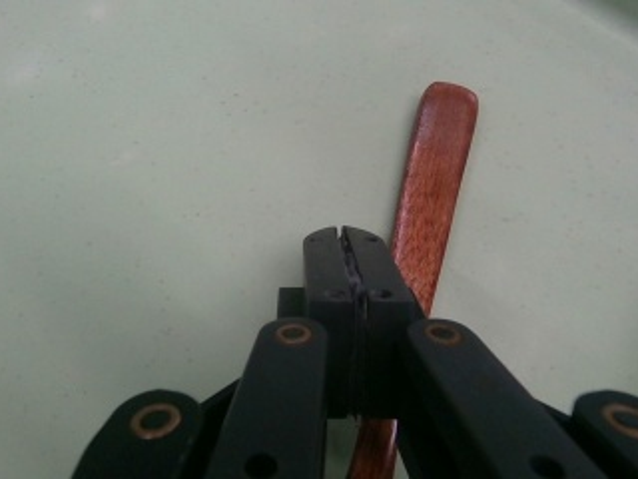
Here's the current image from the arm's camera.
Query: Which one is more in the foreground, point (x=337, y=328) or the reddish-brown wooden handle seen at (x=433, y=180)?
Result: Point (x=337, y=328)
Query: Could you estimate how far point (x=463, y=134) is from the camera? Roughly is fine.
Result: 124 mm
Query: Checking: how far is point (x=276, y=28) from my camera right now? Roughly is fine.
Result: 140 mm
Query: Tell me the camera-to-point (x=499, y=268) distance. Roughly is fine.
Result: 116 mm
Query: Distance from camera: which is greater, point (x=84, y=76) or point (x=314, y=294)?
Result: Point (x=84, y=76)
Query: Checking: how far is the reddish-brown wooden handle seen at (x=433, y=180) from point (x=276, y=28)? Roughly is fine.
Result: 72 mm
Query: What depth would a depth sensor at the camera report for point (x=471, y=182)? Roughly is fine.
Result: 124 mm
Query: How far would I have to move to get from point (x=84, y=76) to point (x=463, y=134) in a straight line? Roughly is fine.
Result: 118 mm
